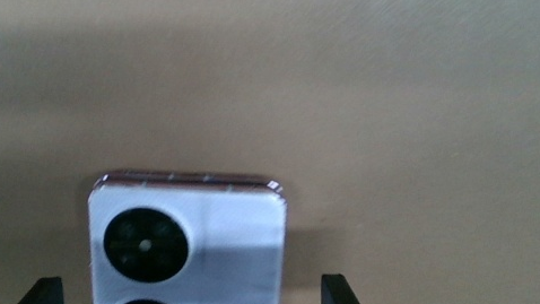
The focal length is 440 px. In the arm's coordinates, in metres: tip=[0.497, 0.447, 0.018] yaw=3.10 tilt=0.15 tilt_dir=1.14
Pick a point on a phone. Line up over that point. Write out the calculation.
Phone: pixel (190, 275)
Going straight down, the gripper lands at: (193, 280)
Error right in the image ≈ -0.001 m
Error up in the image ≈ 0.002 m
Image right, in the arm's axes = (cos(yaw), sin(yaw)) = (cos(3.10), sin(3.10)) = (-0.999, 0.042)
Image up, in the arm's axes = (-sin(yaw), cos(yaw)) = (-0.042, -0.999)
Move = error right · image right + error up · image up = -0.001 · (-0.999, 0.042) + 0.002 · (-0.042, -0.999) = (0.001, -0.002) m
New position = tip + move = (0.497, 0.447) + (0.001, -0.002) = (0.498, 0.445) m
Distance to move = √(0.001² + (-0.002)²) = 0.002 m
Lined up before the move (within 0.02 m)? 0.002 < 0.02, so yes
